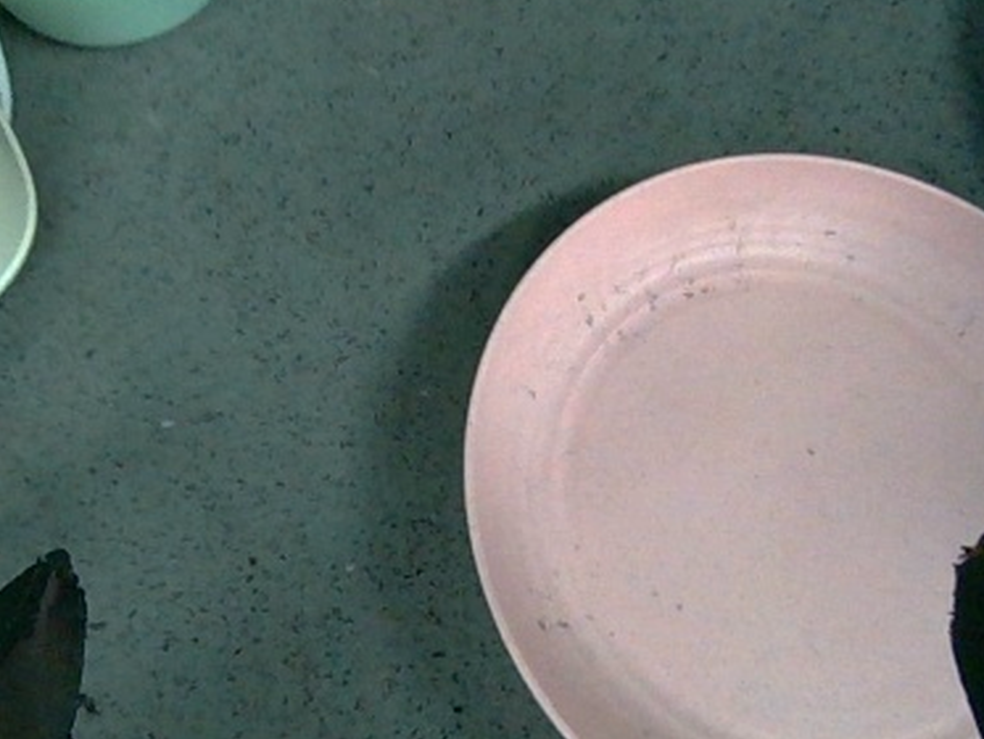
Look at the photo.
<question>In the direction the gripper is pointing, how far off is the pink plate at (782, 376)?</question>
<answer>21.7 cm</answer>
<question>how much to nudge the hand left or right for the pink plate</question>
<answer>right by 11.1 cm</answer>
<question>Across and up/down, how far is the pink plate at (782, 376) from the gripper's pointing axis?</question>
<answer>right by 11.1 cm, then down by 10.7 cm</answer>
